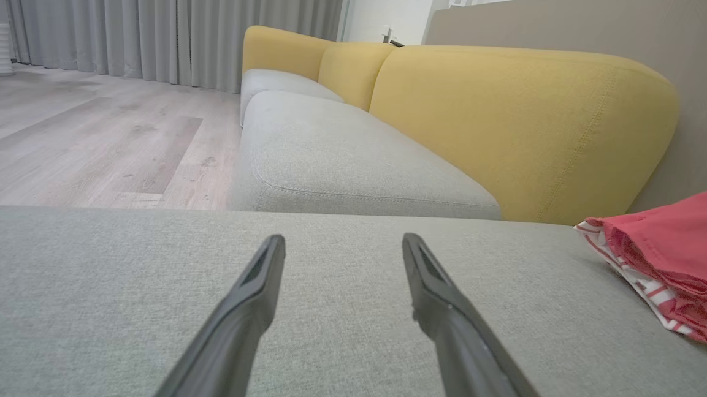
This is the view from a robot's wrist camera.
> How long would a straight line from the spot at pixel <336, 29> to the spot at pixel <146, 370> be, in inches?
Just about 146.0 inches.
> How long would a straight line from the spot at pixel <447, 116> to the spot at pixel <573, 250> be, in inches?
Just about 26.2 inches.
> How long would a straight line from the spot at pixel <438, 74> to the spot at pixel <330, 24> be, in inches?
Just about 105.8 inches.
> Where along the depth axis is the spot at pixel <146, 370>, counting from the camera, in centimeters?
Close to 13.4 centimeters.
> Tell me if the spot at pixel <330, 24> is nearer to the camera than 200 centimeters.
no
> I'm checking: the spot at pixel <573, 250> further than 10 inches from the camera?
yes
